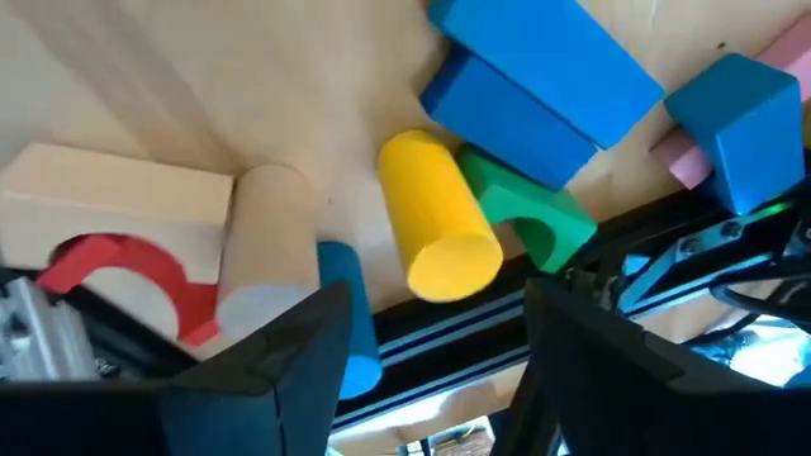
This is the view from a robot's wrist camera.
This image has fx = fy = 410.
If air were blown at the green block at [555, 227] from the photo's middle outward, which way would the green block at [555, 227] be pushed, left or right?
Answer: right
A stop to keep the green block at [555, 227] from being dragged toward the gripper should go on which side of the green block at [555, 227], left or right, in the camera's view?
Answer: left
